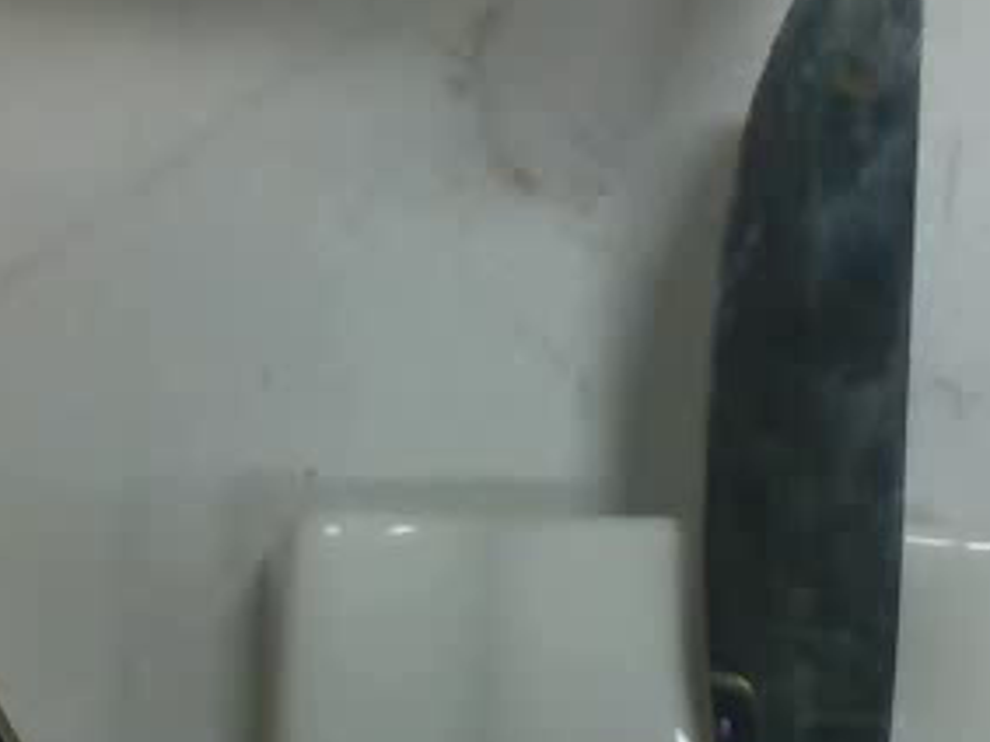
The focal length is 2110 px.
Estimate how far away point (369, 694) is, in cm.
20.2
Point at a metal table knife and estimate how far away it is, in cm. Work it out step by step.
Location: (813, 285)
Opposite edges: (709, 634), (895, 642)
Apparent span = √((895 − 709)² + (642 − 634)²) = 186 px
Actual span ≈ 1.7 cm
Distance from the camera = focal length × actual span ÷ apparent span = 2110 × 1.7 ÷ 186 = 19.3 cm
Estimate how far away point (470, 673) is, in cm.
20.3
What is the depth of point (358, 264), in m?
0.223
